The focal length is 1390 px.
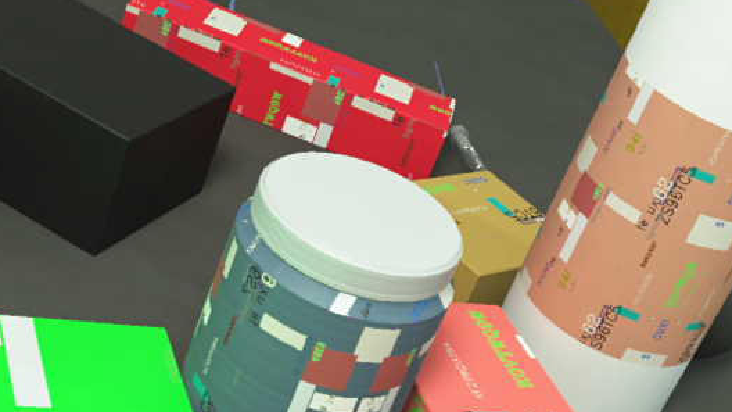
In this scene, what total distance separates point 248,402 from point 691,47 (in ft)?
0.73

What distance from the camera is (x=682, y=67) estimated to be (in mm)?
555

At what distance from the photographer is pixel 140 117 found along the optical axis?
1.965 feet

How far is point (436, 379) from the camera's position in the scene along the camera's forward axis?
564 mm

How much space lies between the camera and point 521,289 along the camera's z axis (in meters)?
0.63

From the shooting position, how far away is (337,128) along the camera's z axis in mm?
767

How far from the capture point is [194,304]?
0.60m

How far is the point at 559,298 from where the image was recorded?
610 millimetres

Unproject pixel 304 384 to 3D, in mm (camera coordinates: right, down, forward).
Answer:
(-22, 64, 498)

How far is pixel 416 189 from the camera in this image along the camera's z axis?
53.9 centimetres

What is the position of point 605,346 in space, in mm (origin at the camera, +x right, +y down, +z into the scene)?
(104, 61, 605)

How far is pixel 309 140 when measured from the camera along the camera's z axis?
0.77 meters

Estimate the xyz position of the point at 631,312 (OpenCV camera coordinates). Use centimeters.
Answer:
(11.3, 4.6, 59.6)
